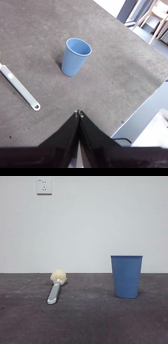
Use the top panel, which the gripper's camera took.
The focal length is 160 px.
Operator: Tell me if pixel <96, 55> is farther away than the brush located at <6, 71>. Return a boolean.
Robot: True
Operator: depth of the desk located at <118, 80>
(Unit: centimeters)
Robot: 63.3
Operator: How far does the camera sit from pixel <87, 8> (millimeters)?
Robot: 1006
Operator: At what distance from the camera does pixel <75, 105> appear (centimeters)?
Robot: 47.5
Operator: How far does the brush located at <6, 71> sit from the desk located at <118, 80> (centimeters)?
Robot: 40.3
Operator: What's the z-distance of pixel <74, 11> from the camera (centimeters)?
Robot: 90.4
